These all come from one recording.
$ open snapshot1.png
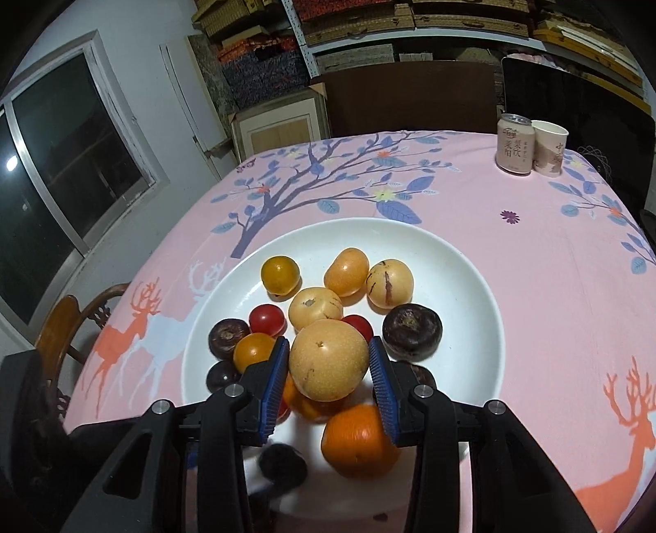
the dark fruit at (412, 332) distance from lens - 16.2 cm.
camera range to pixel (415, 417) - 6.7 cm.
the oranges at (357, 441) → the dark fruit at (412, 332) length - 8.2 cm.
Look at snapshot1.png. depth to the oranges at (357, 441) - 11.0 cm.
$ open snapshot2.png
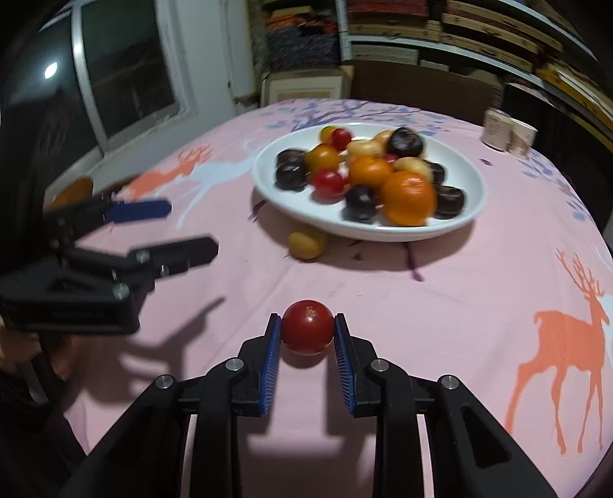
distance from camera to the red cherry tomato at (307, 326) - 10.9 cm.
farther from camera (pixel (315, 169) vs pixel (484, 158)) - Pixel (484, 158).
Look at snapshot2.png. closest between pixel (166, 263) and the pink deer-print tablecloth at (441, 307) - Pixel (166, 263).
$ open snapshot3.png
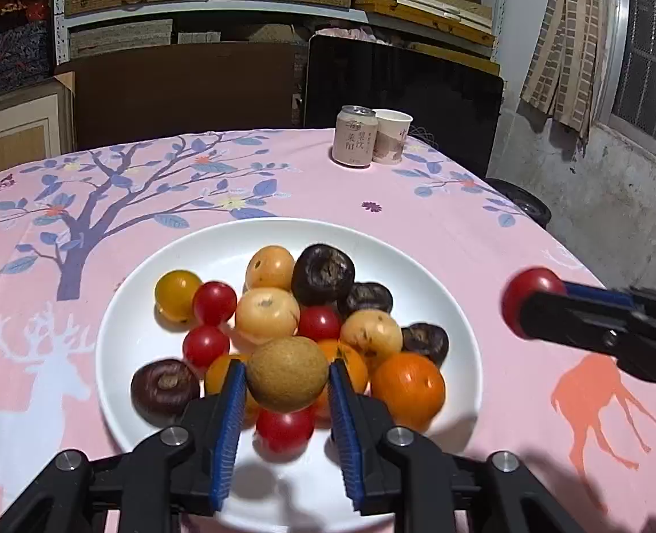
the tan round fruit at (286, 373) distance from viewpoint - 10.7 cm.
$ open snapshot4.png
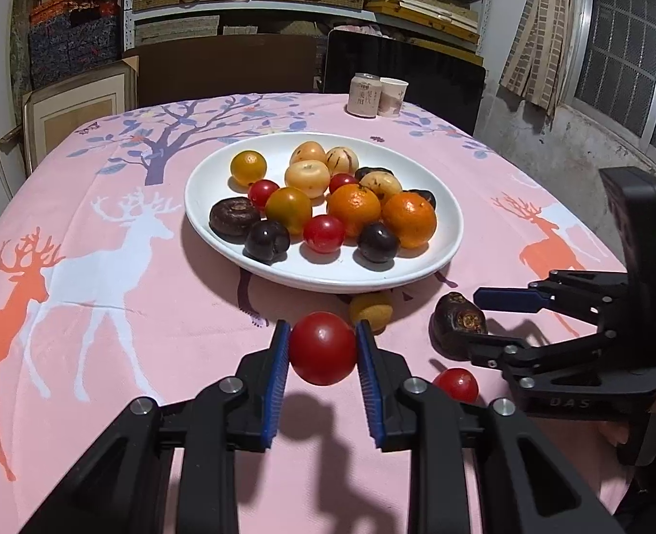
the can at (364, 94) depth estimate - 52.3 cm.
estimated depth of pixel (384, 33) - 118.3 cm.
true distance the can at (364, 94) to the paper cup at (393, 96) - 7.5 cm.
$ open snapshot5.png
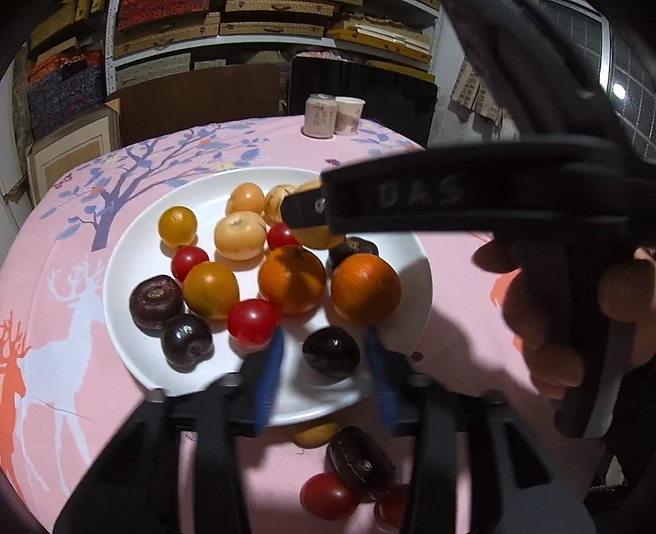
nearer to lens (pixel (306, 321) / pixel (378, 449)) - Pixel (378, 449).
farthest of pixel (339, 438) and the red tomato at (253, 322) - The red tomato at (253, 322).
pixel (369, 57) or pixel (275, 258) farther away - Pixel (369, 57).
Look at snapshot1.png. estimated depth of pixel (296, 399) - 14.7 cm.
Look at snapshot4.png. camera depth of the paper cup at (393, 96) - 55.2 cm.
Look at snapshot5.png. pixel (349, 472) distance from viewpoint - 8.6 cm.
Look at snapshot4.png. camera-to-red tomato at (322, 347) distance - 10.9 cm.
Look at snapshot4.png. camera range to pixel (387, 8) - 100.2 cm.
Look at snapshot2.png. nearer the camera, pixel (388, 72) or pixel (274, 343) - Pixel (274, 343).
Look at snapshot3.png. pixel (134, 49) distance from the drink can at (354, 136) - 99.9 cm.
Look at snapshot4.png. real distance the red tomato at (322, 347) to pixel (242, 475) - 8.7 cm.
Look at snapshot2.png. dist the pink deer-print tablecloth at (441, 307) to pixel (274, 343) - 11.8 cm.
